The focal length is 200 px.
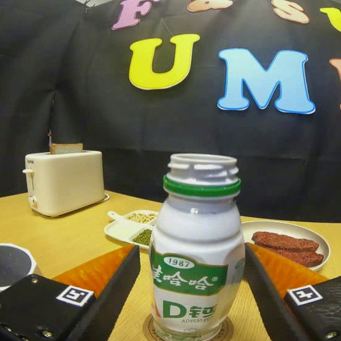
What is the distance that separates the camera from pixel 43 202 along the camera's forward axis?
40.2 centimetres

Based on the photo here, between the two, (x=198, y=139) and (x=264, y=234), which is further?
(x=198, y=139)

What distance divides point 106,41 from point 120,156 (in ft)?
2.16

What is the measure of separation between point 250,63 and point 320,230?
2.043 ft

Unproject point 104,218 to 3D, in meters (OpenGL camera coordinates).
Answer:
(-0.162, -0.131, -0.454)

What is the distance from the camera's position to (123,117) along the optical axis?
0.73 metres

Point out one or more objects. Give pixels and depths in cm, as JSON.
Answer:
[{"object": "uncapped white yogurt-drink bottle", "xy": [197, 247], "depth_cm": 9.5}]

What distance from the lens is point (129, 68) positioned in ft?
2.32

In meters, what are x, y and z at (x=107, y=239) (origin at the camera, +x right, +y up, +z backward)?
(-0.123, -0.149, -0.354)

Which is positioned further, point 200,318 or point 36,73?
point 36,73

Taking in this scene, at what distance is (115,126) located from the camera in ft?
2.45

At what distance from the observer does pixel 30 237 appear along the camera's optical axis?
0.994ft

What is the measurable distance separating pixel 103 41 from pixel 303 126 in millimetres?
977

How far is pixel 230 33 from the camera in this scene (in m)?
0.56

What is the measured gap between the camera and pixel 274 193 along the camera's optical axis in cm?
57.6

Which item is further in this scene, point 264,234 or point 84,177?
point 84,177

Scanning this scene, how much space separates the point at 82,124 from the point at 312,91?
0.90 m

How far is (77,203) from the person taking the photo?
1.552 feet
